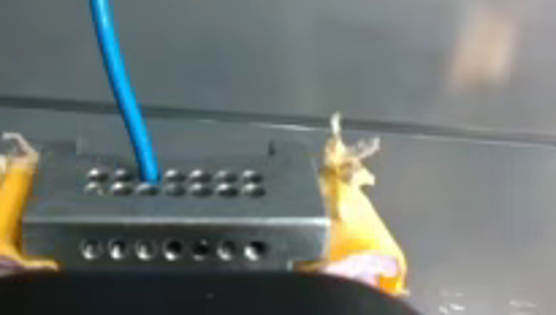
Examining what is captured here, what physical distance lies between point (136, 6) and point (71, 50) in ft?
0.099

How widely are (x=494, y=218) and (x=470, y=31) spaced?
0.056 metres

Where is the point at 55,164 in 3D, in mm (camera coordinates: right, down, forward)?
(-34, 1, 122)

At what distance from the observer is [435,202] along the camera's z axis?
0.255 m

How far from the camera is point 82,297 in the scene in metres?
0.082

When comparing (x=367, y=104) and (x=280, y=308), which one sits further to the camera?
(x=367, y=104)

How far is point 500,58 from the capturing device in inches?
9.36

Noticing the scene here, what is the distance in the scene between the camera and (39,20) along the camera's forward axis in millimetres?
275

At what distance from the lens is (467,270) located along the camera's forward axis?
0.848 ft

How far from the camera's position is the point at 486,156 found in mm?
247

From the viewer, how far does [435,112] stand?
0.811 ft

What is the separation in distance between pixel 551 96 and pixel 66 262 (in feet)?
0.545

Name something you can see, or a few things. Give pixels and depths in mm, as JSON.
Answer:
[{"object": "connector", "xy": [174, 226], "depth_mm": 110}]

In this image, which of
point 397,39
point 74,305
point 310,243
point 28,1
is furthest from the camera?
point 28,1

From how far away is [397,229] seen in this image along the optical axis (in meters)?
0.261

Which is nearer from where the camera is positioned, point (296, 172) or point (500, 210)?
point (296, 172)

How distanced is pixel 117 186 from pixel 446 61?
147 mm

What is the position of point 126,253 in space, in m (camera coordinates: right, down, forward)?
(-0.021, 0.014, 0.112)
